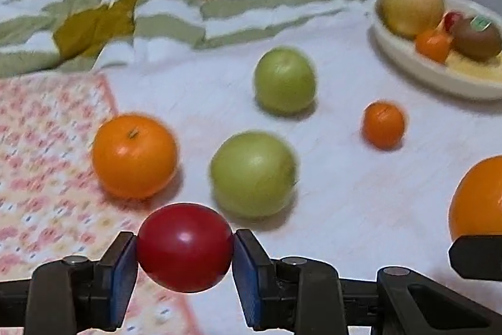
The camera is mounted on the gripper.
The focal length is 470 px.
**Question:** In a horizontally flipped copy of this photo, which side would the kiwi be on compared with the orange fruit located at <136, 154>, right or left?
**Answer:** Left.

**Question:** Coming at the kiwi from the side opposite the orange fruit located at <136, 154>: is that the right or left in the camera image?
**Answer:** Right.

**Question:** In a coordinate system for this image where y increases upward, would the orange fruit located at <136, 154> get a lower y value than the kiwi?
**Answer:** Yes.

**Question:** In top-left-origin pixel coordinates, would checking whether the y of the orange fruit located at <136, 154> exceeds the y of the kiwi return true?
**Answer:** Yes.

